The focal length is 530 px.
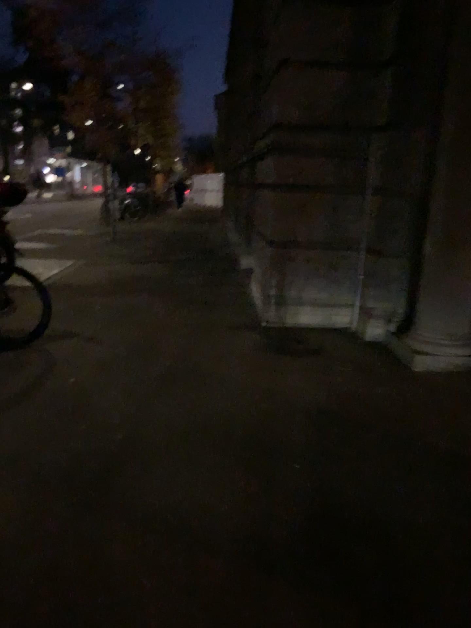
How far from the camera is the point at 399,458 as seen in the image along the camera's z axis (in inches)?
103

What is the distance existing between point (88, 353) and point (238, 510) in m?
2.12

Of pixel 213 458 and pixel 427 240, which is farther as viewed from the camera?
pixel 427 240

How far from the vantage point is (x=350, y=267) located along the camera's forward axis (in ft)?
15.9

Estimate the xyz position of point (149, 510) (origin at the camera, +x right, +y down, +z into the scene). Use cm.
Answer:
(-34, 82, 213)

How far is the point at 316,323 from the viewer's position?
4.94m

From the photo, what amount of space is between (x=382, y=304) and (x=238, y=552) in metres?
3.11

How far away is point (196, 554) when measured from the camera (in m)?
1.90

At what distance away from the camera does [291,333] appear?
4.69 meters

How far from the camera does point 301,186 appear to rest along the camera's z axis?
4.78m

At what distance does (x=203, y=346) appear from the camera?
423 cm

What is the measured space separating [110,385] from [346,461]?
157cm

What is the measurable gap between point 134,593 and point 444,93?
3.65m

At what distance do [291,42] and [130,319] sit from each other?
9.23ft

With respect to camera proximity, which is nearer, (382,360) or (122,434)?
(122,434)

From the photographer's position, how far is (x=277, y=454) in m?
2.63

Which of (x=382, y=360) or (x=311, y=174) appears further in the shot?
(x=311, y=174)

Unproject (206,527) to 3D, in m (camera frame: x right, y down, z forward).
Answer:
(-0.11, 0.86, 2.05)

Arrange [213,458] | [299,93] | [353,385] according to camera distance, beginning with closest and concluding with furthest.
[213,458], [353,385], [299,93]

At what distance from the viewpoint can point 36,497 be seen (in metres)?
2.18

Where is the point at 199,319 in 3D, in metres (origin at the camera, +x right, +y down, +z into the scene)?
(-0.34, 0.11, 4.98)

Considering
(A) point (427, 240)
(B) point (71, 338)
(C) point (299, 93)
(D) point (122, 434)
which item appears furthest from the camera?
(C) point (299, 93)

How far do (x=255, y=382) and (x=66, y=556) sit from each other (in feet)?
6.17
